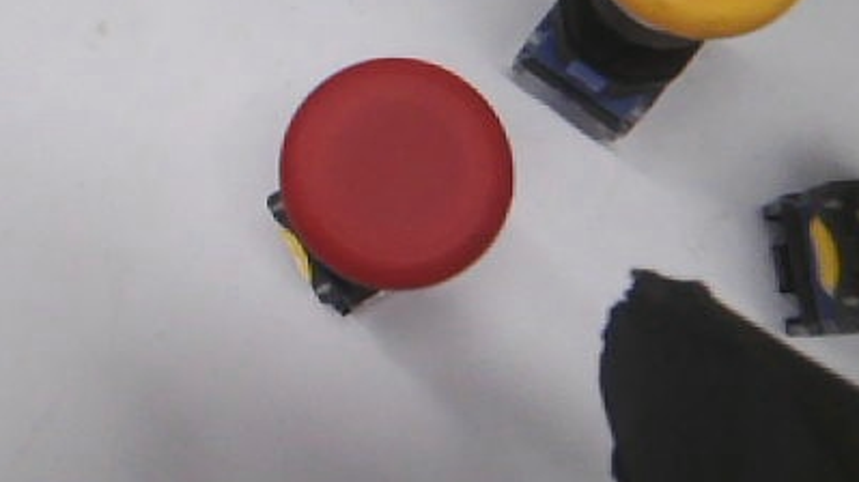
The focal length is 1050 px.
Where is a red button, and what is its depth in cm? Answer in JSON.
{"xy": [395, 166], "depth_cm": 17.3}
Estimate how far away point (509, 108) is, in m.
0.251
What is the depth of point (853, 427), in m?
0.078
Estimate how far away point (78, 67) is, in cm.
25.8
